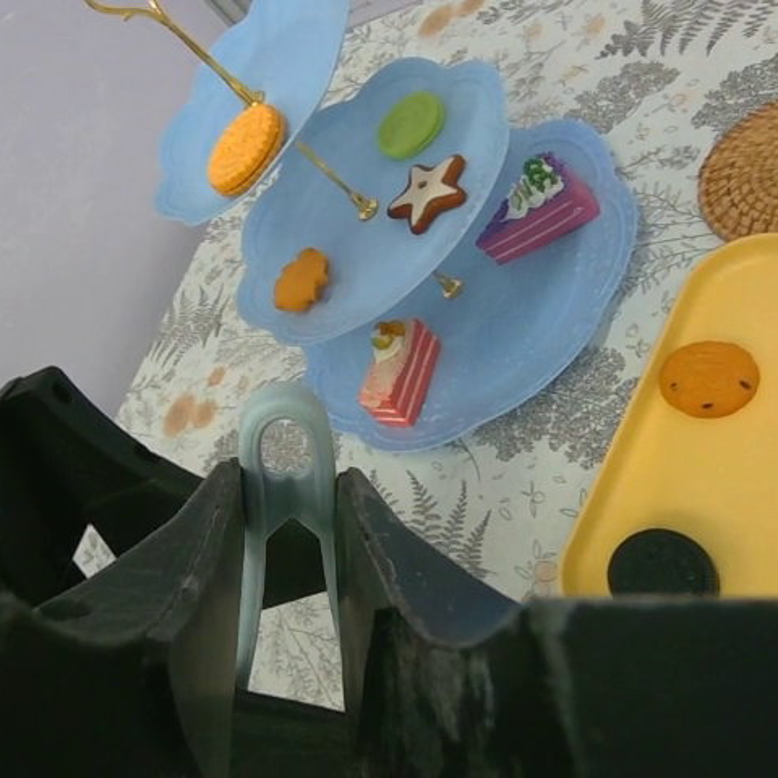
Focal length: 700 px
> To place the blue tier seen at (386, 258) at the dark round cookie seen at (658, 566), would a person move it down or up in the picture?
down
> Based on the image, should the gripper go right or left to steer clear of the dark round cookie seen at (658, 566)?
left
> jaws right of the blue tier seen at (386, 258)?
no
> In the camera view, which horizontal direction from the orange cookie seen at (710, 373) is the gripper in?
left
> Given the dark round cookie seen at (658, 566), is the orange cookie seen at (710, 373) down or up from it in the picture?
up
